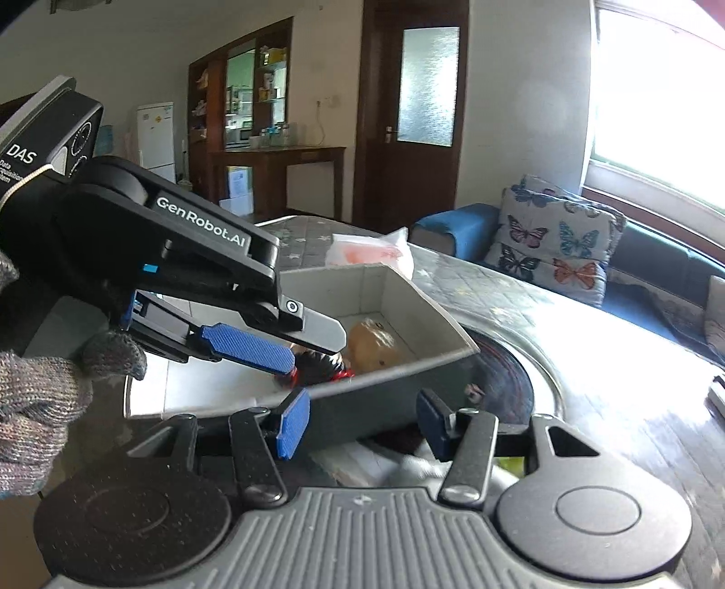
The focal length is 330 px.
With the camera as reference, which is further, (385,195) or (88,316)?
(385,195)

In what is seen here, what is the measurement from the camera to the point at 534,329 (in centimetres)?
42.8

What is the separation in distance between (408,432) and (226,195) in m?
4.959

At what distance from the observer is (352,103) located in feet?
7.296

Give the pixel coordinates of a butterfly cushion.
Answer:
[557,244]

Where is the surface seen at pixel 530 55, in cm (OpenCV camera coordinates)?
(97.2, -147.8, 133.3)

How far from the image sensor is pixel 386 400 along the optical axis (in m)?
0.253

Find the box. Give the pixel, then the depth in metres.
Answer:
[408,376], 0.247 metres

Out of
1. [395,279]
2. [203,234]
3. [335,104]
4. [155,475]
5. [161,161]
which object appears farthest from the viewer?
[161,161]

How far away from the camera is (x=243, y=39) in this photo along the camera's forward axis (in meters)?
2.654

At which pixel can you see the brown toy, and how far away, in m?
(374, 340), 0.313 m

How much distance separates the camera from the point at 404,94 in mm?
2237

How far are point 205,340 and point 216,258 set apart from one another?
0.084 metres

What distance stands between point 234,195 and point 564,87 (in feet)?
14.545

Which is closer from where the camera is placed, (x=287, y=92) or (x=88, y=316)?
(x=88, y=316)

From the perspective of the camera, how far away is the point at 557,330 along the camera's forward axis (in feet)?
1.409

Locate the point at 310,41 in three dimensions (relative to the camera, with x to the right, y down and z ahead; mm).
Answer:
(-443, -2316, 2166)

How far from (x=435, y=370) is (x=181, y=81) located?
543.1cm

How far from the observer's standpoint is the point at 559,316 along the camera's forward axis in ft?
1.525

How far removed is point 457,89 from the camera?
1709mm
